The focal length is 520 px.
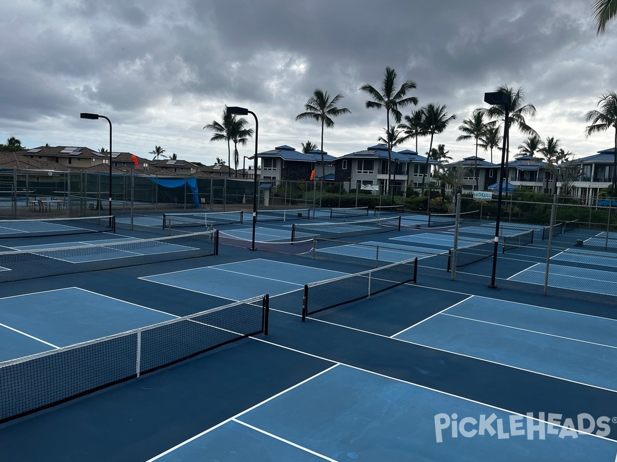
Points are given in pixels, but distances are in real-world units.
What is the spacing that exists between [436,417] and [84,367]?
5.59 meters

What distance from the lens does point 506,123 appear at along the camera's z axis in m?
15.3

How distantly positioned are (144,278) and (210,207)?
26.1 meters

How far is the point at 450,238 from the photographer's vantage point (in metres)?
31.0

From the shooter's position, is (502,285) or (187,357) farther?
(502,285)

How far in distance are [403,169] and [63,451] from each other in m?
76.6

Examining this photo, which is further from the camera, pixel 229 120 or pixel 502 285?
pixel 229 120

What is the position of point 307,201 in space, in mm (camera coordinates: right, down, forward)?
(-114, -2762, 48608)

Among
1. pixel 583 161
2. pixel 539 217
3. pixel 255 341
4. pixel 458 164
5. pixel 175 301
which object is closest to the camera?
pixel 255 341

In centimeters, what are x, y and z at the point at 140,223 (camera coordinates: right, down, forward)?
(-995, -43, 3073)

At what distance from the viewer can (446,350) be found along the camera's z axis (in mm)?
10508

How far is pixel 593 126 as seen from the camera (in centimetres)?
5351

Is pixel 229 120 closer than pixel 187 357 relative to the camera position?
No

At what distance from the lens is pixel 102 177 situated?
4723 centimetres

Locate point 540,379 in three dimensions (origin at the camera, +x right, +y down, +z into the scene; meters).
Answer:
(4.06, 2.60, 9.27)

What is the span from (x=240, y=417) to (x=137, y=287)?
27.3 feet

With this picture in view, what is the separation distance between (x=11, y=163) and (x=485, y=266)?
128ft

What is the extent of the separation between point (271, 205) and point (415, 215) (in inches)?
539

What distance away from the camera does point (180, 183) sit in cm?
4130

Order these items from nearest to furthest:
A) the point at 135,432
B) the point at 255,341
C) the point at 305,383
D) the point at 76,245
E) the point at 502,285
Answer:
the point at 135,432, the point at 305,383, the point at 255,341, the point at 502,285, the point at 76,245

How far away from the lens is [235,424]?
6976 millimetres

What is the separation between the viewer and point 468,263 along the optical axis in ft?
67.6

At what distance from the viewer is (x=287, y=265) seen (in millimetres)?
19314
